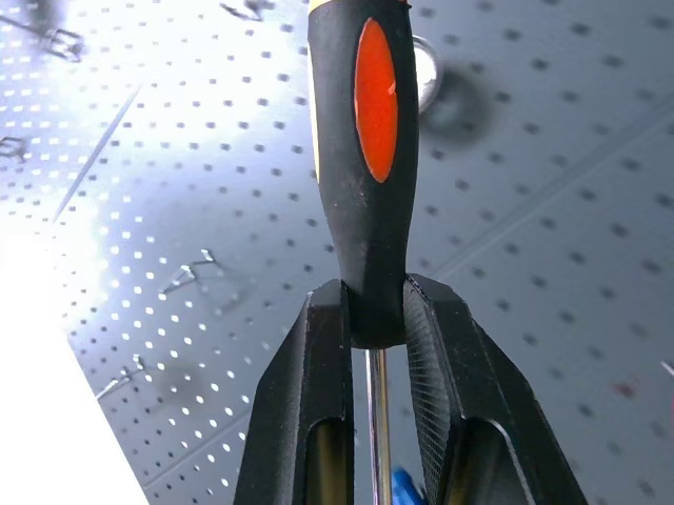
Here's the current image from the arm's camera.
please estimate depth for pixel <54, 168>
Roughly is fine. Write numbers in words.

Forty-six centimetres.

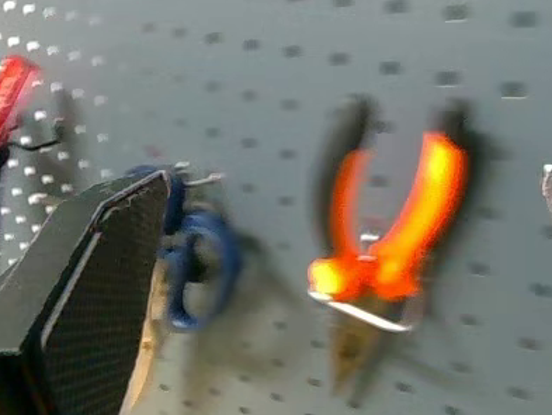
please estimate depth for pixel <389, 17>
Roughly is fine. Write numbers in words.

Twenty-two centimetres.

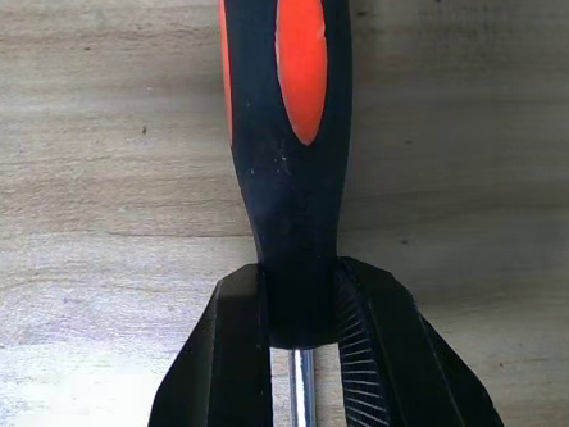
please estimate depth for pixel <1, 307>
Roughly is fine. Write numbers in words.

Twelve centimetres.

